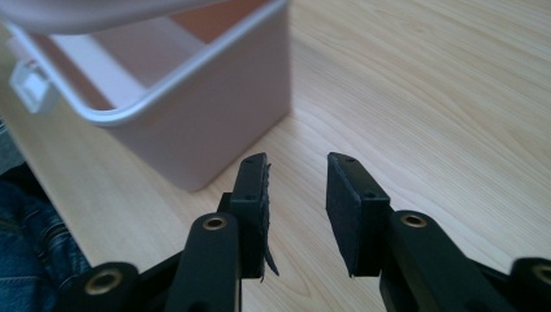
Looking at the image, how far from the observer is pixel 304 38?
13.51 inches

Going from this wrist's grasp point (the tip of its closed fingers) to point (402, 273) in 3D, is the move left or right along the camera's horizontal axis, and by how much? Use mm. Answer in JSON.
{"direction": "right", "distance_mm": 22}

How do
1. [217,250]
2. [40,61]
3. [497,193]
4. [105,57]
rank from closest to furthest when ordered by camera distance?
[217,250] < [40,61] < [105,57] < [497,193]

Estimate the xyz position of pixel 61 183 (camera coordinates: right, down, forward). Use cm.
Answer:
(-22.0, 2.9, 28.9)

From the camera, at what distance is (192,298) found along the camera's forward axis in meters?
0.049

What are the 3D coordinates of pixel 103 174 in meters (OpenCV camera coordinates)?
(-0.176, 0.020, 0.288)

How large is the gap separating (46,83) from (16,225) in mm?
173

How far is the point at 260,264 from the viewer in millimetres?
78

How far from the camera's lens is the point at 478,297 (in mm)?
48

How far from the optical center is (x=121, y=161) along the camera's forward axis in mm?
293

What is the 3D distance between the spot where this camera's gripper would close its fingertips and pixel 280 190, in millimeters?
151

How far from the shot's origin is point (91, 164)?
296mm

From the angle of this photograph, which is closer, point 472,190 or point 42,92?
point 42,92

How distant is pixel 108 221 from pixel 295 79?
238mm

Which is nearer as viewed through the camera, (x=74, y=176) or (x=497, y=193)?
(x=497, y=193)

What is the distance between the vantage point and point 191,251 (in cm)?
6.0

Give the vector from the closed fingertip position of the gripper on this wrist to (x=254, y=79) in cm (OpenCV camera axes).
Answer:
(-2.5, -6.3, 9.9)

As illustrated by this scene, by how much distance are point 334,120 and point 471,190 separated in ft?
0.445

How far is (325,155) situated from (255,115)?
79mm

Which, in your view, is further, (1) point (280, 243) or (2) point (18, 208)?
(2) point (18, 208)

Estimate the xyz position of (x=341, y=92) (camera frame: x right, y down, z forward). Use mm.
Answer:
(71, -67, 302)

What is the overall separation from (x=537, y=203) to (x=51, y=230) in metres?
0.457

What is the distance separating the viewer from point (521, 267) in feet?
0.191

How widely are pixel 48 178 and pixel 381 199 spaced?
34.5 cm

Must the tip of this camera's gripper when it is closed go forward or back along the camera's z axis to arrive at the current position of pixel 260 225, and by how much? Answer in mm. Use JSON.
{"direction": "back", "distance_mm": 36}

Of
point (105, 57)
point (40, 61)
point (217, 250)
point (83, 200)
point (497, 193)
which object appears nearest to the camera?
point (217, 250)

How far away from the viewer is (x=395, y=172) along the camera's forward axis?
10.15 inches
